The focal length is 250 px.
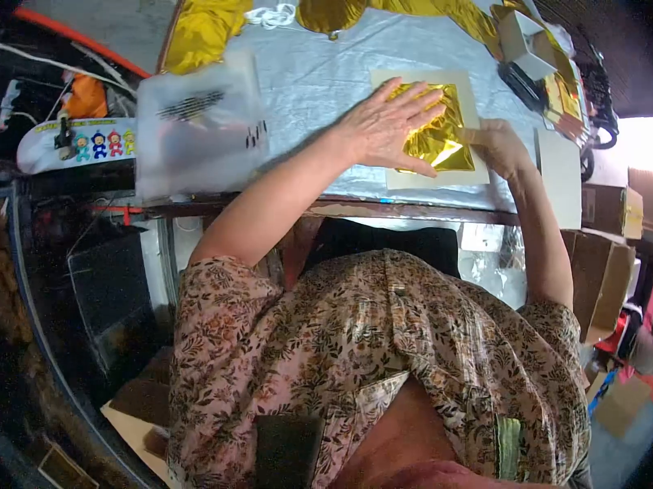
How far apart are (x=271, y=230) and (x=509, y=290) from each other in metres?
1.470

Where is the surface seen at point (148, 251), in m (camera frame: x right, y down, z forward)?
(-0.833, 0.034, 0.968)

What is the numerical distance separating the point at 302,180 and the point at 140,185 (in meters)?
0.278

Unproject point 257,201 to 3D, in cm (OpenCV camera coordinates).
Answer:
(-8.0, -5.0, 28.2)

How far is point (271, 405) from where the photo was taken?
169 millimetres

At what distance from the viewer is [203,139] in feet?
1.074

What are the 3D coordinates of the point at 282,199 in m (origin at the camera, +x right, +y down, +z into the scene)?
(-0.050, -0.052, 0.285)

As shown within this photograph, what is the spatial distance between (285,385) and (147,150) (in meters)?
0.399

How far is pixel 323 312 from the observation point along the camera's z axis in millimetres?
260

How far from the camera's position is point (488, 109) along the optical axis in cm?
32.5

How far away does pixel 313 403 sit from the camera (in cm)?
17.7

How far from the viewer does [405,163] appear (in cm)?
32.5

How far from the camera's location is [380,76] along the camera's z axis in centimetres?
32.1

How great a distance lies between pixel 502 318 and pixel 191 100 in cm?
55.3

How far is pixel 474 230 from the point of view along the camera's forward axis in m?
0.937

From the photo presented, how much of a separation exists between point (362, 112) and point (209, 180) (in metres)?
0.243

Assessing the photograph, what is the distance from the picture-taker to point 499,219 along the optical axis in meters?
0.351

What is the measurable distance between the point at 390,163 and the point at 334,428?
1.024 ft
